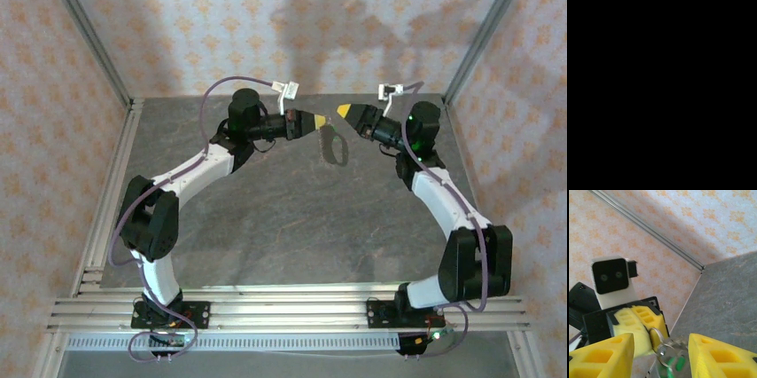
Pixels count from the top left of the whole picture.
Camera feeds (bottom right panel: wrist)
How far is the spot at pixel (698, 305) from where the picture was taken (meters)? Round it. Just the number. 0.70
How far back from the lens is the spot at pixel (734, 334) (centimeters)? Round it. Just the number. 45
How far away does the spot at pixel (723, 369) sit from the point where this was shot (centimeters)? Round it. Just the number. 6
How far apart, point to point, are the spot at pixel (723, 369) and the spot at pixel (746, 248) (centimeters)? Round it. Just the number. 64
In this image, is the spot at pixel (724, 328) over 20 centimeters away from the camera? Yes
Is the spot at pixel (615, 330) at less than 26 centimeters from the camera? Yes
